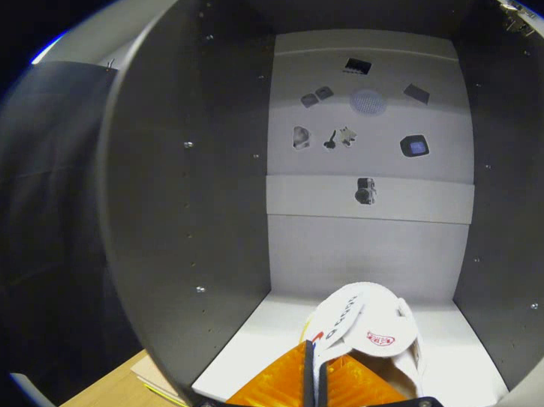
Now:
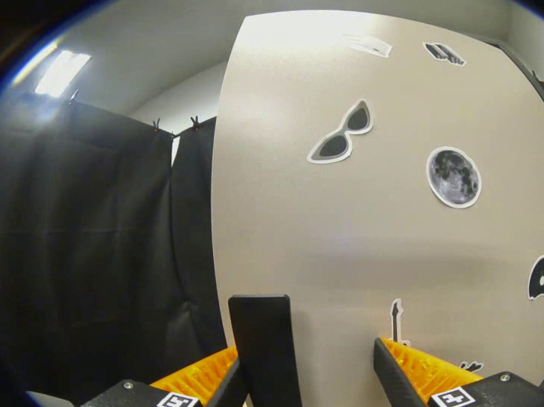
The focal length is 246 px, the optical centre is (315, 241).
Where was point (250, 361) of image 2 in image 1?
moved
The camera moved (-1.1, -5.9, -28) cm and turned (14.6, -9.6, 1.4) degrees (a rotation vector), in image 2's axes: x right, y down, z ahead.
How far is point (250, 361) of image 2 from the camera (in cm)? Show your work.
In image 1: it moved, so can't triangulate
Estimated depth ≈ 11.6 cm
